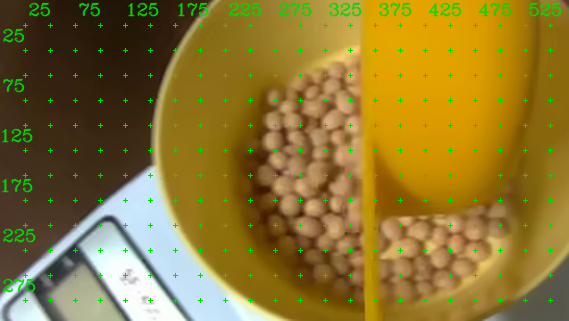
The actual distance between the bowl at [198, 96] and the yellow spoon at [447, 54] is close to 90 millimeters.
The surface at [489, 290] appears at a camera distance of 135 millimeters.
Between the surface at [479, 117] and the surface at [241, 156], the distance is 96 millimeters.
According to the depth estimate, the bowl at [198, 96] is 165 millimeters from the camera.
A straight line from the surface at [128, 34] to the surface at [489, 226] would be 195 millimeters long.
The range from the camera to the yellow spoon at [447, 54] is 93 millimeters.
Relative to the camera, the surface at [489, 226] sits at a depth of 161 millimeters.
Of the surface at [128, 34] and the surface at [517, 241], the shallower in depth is the surface at [517, 241].
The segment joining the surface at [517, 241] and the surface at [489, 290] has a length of 25 millimeters.
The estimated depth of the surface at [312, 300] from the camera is 150 millimeters.
